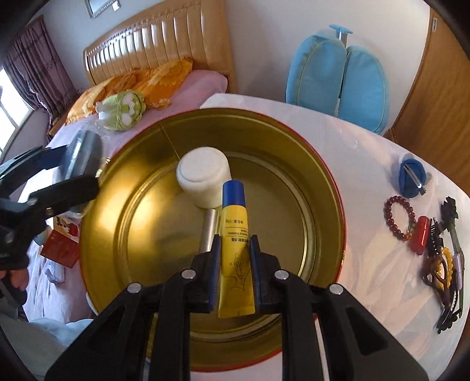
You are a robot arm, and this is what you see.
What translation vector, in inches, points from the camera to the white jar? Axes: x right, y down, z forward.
(-1.3, -0.6, 7.0)
